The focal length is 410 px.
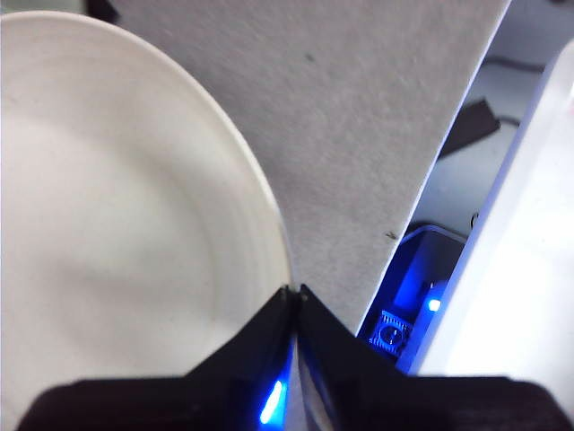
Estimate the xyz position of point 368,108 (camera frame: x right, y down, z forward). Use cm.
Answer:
(6.1, -8.9, 33.5)

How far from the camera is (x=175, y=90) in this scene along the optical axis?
0.14 m

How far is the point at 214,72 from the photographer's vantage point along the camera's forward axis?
1.146 feet

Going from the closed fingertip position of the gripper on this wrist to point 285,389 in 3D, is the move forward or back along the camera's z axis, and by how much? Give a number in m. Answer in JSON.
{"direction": "back", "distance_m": 0.020}

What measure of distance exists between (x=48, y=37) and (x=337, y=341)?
14.2 centimetres

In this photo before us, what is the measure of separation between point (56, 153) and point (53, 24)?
5.2 centimetres

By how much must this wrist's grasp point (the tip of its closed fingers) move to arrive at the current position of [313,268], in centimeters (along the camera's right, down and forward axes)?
(1.6, 1.5, 19.0)

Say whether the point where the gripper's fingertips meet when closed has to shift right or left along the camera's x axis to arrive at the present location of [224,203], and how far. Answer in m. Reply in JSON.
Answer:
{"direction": "left", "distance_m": 0.027}

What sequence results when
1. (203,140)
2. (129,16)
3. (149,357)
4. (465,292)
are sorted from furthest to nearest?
(129,16)
(465,292)
(149,357)
(203,140)

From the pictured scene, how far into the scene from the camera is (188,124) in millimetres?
149

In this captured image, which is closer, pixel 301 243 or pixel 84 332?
pixel 84 332

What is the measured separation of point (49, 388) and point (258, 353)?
141 mm

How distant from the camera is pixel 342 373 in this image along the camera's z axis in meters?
0.08

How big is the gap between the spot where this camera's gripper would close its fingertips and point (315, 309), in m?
0.02

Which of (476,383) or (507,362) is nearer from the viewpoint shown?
(476,383)

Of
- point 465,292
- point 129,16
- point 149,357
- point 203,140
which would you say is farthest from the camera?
point 129,16

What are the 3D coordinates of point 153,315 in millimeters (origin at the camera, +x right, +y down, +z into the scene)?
(-61, 43, 177)

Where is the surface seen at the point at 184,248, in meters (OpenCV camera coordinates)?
(-0.046, 0.014, 0.170)

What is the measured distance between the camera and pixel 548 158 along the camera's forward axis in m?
0.34

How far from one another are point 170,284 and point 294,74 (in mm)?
232

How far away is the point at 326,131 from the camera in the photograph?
0.34 meters

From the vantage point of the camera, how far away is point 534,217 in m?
0.33

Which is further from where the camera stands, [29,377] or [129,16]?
[129,16]

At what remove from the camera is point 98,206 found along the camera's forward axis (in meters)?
0.17

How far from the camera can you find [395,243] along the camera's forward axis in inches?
12.55

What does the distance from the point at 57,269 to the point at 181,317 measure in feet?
0.19

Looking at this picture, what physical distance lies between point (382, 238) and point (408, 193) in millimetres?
41
